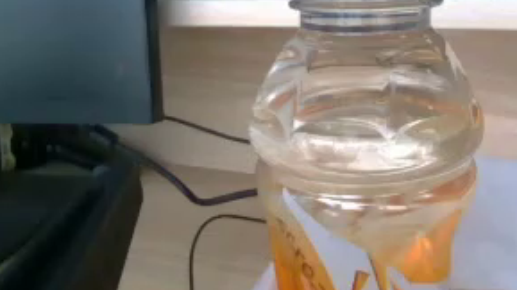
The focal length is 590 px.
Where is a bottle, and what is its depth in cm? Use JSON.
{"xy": [365, 127], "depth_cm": 13.5}
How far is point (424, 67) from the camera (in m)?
0.138
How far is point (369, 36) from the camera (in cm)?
13.8
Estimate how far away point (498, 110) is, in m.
0.449
